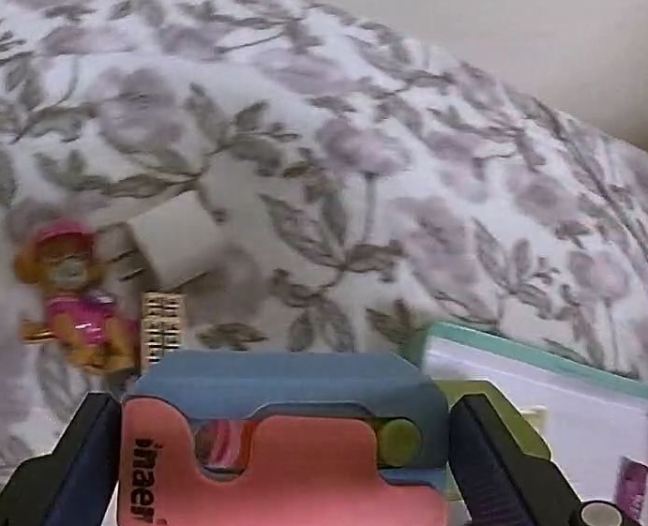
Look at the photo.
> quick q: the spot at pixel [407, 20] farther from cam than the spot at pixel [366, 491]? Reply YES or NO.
YES
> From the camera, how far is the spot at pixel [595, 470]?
Roughly 334 mm.
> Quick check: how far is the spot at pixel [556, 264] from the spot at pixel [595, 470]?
It's about 154 mm.
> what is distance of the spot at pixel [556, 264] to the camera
Roughly 410 mm.
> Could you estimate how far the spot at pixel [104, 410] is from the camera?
It's roughly 99 mm from the lens.
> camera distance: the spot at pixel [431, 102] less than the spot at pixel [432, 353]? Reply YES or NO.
NO
